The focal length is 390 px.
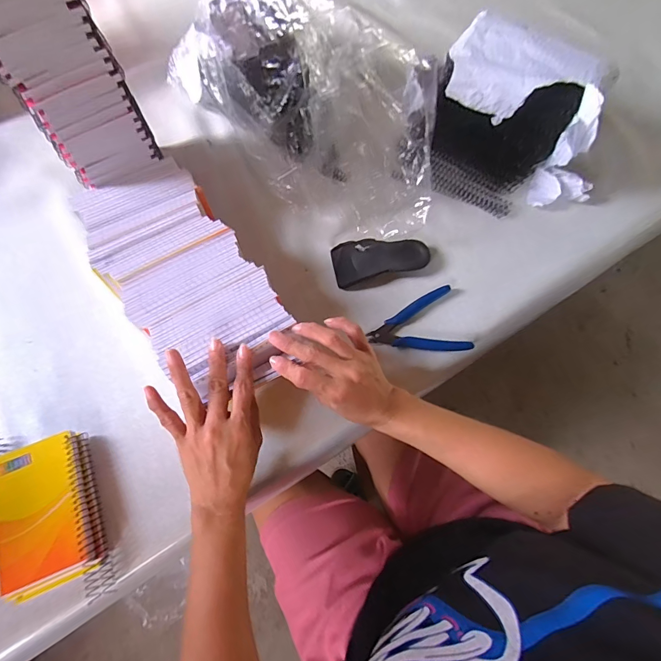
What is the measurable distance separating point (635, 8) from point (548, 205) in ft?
1.54

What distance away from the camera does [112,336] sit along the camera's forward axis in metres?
0.47

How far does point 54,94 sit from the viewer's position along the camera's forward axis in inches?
14.99

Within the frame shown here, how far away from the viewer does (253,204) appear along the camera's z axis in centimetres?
54.3

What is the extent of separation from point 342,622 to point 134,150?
0.61 meters

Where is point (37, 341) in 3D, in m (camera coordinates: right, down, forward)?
(-0.354, 0.014, 0.464)

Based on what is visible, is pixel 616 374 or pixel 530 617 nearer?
pixel 530 617

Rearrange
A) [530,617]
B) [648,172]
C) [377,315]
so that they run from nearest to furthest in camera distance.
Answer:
[530,617], [377,315], [648,172]

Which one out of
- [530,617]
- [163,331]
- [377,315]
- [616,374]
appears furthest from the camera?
[616,374]

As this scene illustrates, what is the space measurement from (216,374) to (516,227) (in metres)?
0.42

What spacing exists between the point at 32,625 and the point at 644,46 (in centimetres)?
114.2

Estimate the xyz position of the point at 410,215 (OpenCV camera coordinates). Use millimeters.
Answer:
(96, -136, 482)

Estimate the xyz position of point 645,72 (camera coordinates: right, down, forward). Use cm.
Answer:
(50.6, -41.3, 66.7)

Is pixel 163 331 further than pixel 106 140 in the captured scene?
No

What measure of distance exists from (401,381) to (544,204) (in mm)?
304

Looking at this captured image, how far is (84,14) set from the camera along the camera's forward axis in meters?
0.35

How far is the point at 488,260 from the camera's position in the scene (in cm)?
50.2

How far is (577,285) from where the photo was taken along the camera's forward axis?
51.4cm

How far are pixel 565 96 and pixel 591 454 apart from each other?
106.9cm

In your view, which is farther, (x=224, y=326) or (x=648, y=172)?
(x=648, y=172)

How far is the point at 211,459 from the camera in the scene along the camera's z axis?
1.103 ft

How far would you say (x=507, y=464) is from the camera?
0.36 metres

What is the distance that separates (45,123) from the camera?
39.1 cm
